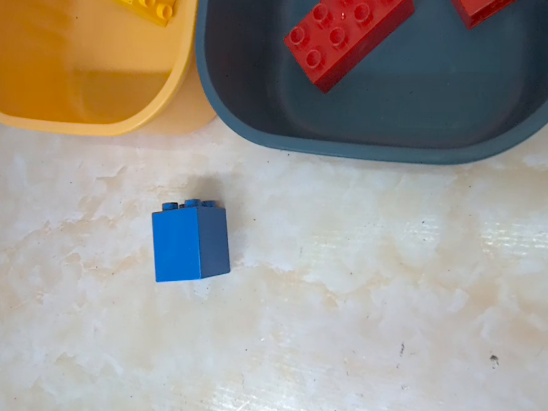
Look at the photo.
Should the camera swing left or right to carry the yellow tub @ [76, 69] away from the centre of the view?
right
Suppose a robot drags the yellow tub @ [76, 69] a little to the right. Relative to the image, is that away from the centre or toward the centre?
toward the centre
